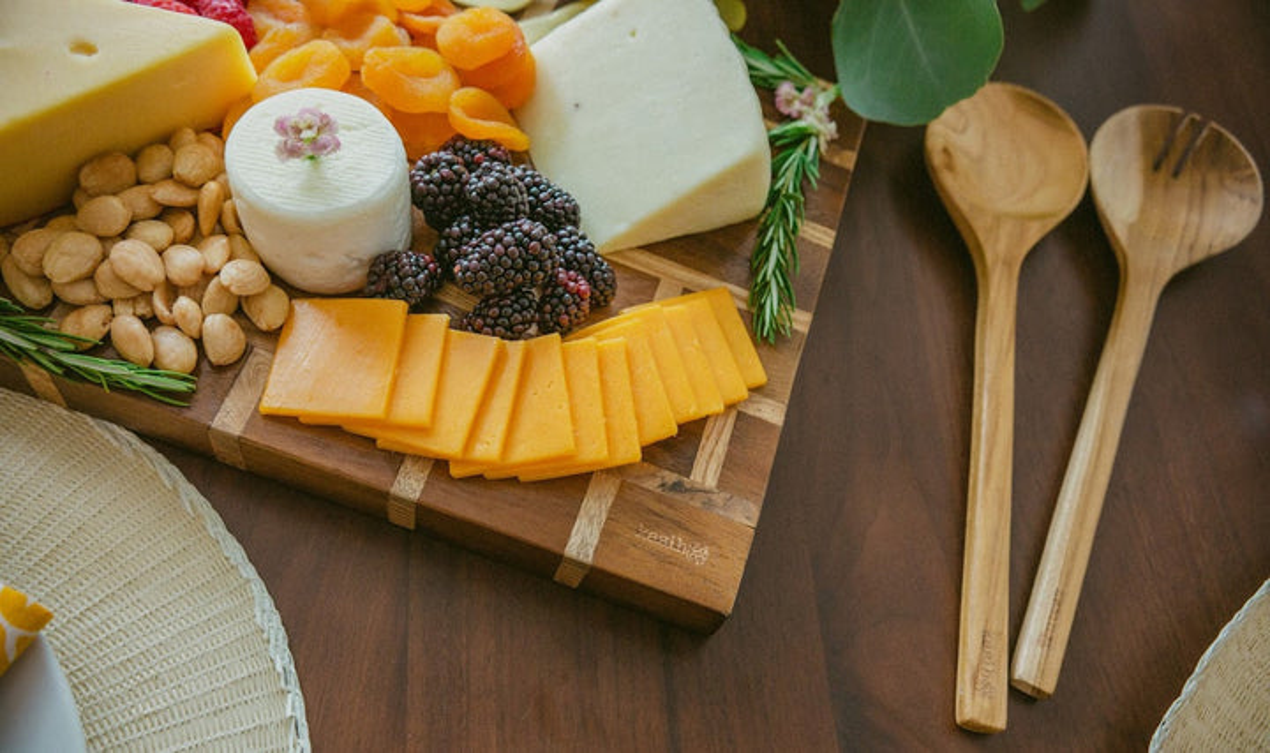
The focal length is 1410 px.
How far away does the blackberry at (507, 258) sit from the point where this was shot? around 44.5cm
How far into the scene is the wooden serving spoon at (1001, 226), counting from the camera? around 52.9cm
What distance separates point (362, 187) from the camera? around 44.0cm
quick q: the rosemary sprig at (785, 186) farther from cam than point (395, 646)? yes
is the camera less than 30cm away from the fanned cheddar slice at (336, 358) no
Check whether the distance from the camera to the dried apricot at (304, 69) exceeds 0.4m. yes
